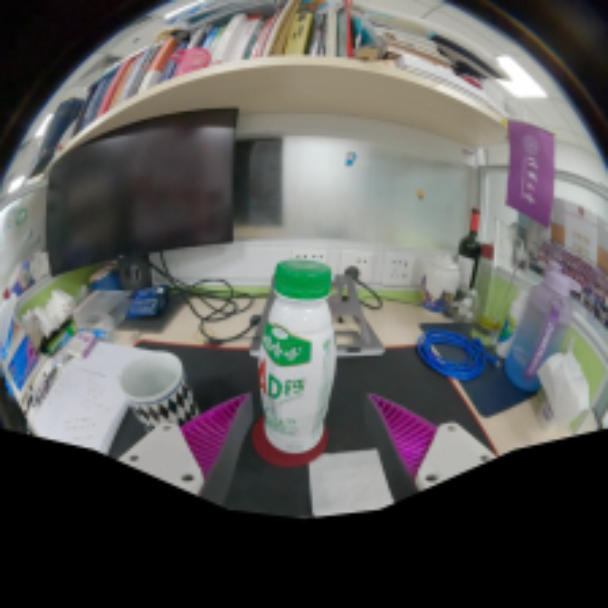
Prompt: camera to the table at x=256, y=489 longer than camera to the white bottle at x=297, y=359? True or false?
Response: True

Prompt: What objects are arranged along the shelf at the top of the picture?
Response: The shelf at the top holds a row of books.

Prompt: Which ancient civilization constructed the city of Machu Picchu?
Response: Machu Picchu was constructed by the Inca civilization.

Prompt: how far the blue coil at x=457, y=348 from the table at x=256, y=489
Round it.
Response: About 17 in

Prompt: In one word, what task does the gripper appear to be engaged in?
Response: Grasping

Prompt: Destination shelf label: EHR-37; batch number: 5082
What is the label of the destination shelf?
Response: EHR-37

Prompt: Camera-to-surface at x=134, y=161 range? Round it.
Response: About 13 in

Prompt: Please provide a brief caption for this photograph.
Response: Robotic gripper at a cluttered office desk

